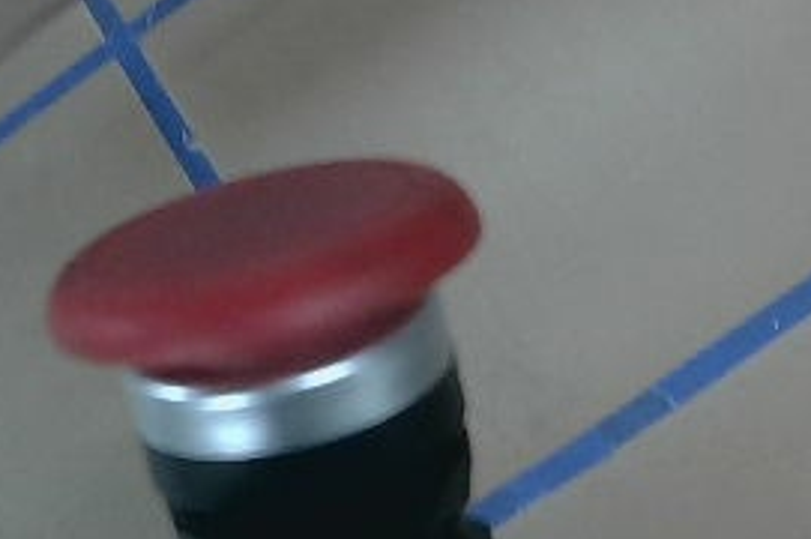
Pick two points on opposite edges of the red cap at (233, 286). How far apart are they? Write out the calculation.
Real span ≈ 3.6 cm
Endpoints: (58, 338), (477, 215)
Apparent span = √((477 − 58)² + (338 − 215)²) = 437 px
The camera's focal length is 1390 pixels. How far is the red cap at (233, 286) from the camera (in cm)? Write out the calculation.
Distance = focal length × real span ÷ apparent span = 1390 × 3.6 ÷ 437 = 11.5 cm
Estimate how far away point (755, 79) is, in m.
0.445
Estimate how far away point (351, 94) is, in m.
0.499
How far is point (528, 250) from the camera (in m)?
0.453
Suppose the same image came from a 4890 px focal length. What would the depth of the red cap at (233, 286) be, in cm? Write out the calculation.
Distance = focal length × real span ÷ apparent span = 4890 × 3.6 ÷ 437 = 40.3 cm
